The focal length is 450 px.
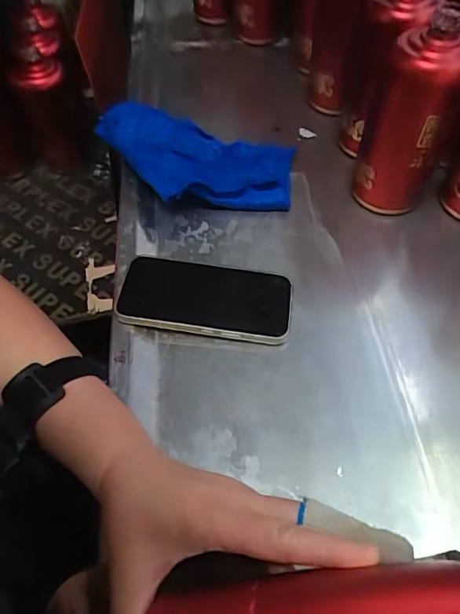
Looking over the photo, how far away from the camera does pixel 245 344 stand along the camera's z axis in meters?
0.40

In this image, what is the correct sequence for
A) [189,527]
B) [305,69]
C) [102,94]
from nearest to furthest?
[189,527]
[305,69]
[102,94]

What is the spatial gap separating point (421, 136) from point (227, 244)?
205 millimetres

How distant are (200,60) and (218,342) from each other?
1.430ft

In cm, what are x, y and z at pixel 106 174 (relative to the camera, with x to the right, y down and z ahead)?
(-20.0, -21.4, 73.1)

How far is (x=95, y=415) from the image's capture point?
1.016 feet

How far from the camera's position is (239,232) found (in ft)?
1.56

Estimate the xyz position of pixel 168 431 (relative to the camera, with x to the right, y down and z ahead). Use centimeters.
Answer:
(-4.9, 9.8, 35.6)

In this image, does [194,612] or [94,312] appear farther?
[94,312]

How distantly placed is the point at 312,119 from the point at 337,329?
314 mm

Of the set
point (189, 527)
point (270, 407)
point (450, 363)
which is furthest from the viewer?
point (450, 363)

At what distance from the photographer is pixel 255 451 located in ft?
1.13

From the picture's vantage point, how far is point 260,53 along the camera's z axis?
0.64m

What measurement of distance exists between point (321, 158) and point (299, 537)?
0.43 m

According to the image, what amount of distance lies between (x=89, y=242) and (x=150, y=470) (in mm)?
466

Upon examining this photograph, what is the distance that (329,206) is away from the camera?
1.635ft

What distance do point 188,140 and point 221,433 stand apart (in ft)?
1.06

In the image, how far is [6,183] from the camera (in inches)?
29.46

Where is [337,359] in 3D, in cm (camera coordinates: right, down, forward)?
(9.2, 4.5, 38.4)

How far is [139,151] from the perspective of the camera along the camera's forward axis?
483 millimetres

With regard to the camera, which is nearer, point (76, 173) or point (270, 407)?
point (270, 407)

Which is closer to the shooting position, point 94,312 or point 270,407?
point 270,407

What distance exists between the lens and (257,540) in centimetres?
23.0
